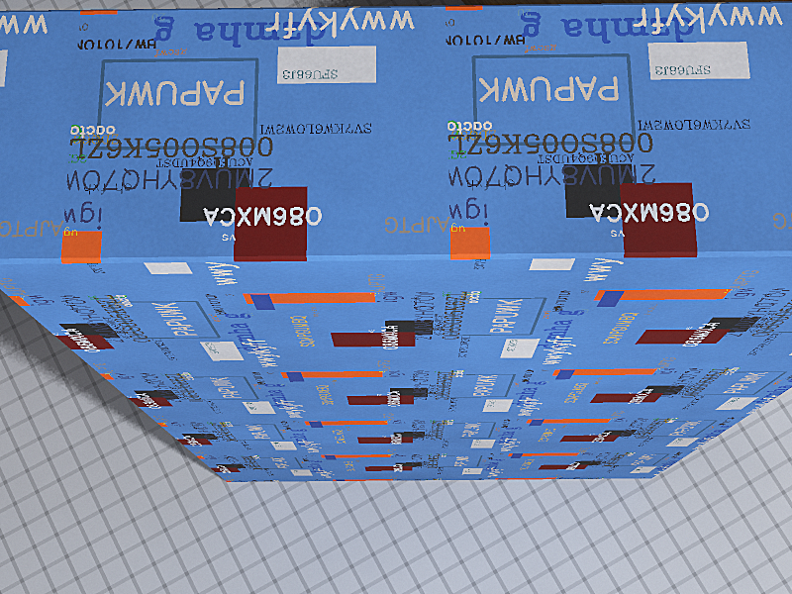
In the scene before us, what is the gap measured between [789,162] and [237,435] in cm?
22.7

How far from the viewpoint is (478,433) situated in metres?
0.39

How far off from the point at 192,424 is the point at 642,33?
0.675 ft

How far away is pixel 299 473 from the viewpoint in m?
0.48

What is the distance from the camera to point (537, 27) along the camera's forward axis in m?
0.22

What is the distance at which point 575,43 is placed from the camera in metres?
0.22

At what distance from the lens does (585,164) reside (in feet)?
0.70

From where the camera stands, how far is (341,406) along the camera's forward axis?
34.1cm

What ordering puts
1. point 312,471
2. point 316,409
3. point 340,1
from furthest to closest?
point 340,1 → point 312,471 → point 316,409

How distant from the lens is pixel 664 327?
0.839 ft

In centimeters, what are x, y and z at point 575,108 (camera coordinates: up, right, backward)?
(3.5, 3.4, -21.6)

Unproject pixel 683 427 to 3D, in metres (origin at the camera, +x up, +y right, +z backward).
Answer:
(-0.043, 0.094, -0.379)

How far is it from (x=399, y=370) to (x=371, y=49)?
0.330 ft

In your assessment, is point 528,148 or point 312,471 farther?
point 312,471

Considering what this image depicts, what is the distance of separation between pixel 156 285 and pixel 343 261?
0.04 metres

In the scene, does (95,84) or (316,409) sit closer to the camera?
(95,84)

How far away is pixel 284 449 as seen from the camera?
1.375 feet

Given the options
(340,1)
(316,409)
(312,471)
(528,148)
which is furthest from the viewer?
(340,1)

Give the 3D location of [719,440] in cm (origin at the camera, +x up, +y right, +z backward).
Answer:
(-6.3, 14.2, -50.8)

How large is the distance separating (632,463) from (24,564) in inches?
10.27

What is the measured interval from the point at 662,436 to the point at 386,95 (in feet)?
0.72

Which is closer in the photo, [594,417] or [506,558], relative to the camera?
[594,417]

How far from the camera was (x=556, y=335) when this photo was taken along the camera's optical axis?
0.859 feet
